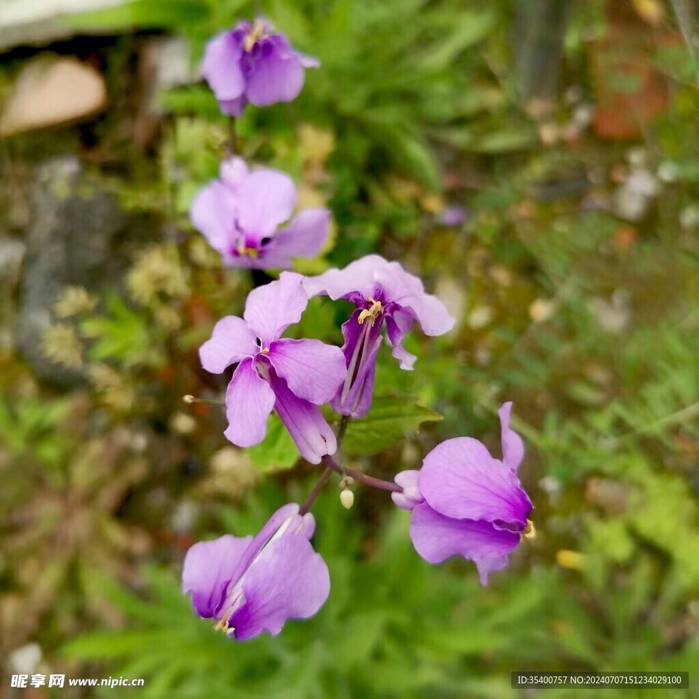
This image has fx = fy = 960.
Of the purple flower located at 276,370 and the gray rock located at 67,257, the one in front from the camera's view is the purple flower.
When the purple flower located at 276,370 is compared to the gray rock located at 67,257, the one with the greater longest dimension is the gray rock.
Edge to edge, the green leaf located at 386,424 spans 0.4 inches.
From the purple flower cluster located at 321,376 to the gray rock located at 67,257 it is 9.3 inches.
